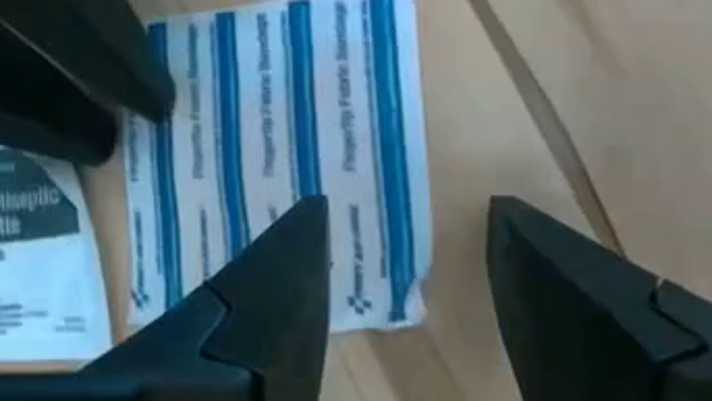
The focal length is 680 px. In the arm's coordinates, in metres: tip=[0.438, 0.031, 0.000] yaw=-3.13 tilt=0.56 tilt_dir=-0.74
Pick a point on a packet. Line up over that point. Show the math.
Packet: at (11, 246)
Where the gripper would land: (434, 229)
Error right in the image ≈ -0.094 m
Error up in the image ≈ -0.009 m
Image right, in the arm's axes = (cos(yaw), sin(yaw)) = (cos(-3.13), sin(-3.13)) = (-1.000, -0.012)
Image up, in the arm's axes = (-sin(yaw), cos(yaw)) = (0.012, -1.000)
Move = error right * image right + error up * image up = -0.094 * (-1.000, -0.012) + (-0.009) * (0.012, -1.000) = (0.094, 0.010) m
Goal = tip + move = (0.438, 0.031) + (0.094, 0.010) = (0.532, 0.041) m
Length of the move = sqrt(0.094^2 + 0.010^2) = 0.095 m
Lined up already (within 0.02 m)? 0.095 >= 0.02, so no
